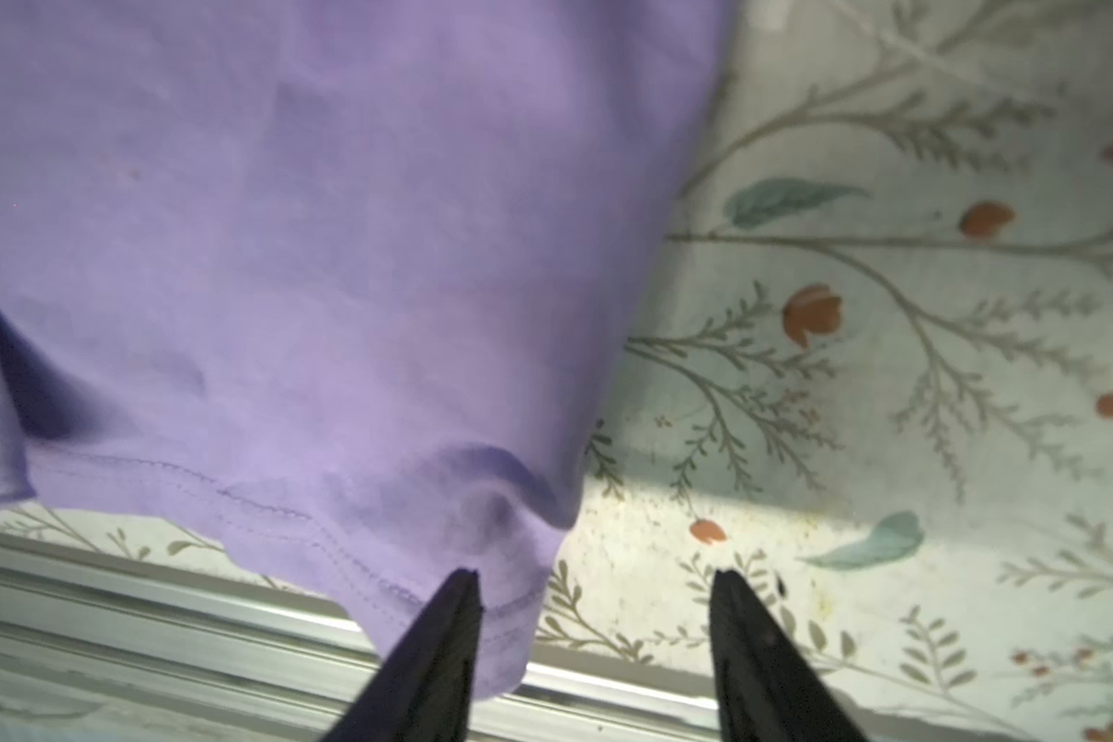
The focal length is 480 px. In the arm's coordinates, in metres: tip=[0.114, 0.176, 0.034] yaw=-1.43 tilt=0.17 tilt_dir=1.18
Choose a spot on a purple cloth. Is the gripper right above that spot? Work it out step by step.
Purple cloth: at (313, 141)
Where the gripper would land: (610, 495)
Error right in the picture ≈ -0.048 m
Error up in the picture ≈ 0.077 m
Picture right, in the arm's axes = (cos(yaw), sin(yaw)) = (cos(-1.43), sin(-1.43)) = (0.140, -0.990)
Picture up, in the arm's axes = (-sin(yaw), cos(yaw)) = (0.990, 0.140)
Move = error right × picture right + error up × picture up = -0.048 × (0.140, -0.990) + 0.077 × (0.990, 0.140) = (0.070, 0.058) m
Goal = tip + move = (0.114, 0.176) + (0.070, 0.058) = (0.184, 0.234) m
Distance to move = √(0.070² + 0.058²) = 0.091 m
Lined up (within 0.02 m)? 0.091 ≥ 0.02, so no
